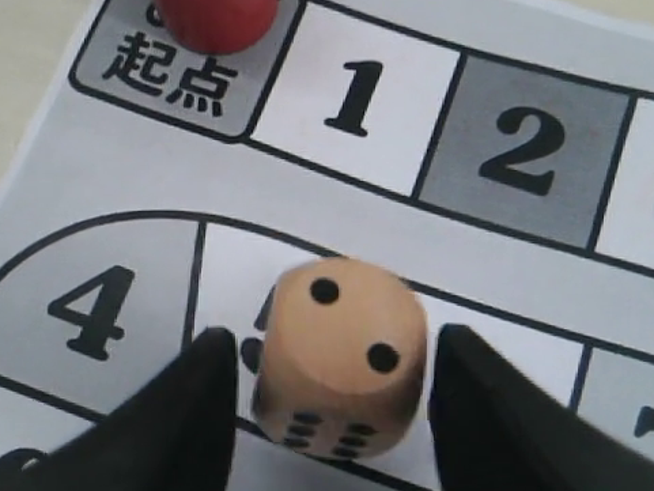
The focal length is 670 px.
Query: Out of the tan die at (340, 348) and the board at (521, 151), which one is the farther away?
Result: The board
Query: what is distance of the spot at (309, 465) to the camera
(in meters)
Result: 0.160 meters
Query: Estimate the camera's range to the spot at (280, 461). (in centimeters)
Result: 16.0 centimeters
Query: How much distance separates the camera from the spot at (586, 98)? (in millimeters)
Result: 180 millimeters
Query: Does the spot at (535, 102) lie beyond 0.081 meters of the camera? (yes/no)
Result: Yes
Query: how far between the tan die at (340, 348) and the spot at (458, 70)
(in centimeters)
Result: 10.4 centimeters
